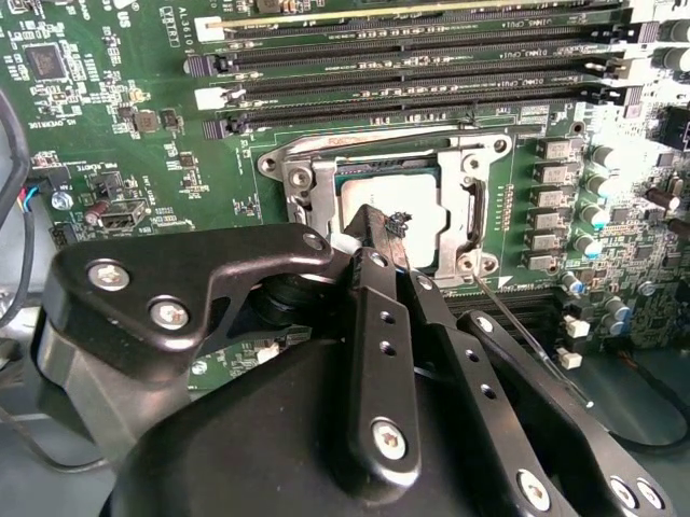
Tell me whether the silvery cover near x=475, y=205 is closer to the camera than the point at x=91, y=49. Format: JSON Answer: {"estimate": false}
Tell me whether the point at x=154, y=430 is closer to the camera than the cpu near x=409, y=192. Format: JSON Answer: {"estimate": true}
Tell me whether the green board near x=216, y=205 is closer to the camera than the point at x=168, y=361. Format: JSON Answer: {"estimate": false}
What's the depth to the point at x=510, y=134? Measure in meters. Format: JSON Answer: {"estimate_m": 0.171}
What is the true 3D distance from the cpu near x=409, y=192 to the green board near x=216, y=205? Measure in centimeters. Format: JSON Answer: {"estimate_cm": 8.1}
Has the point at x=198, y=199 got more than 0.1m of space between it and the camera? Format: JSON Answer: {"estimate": true}
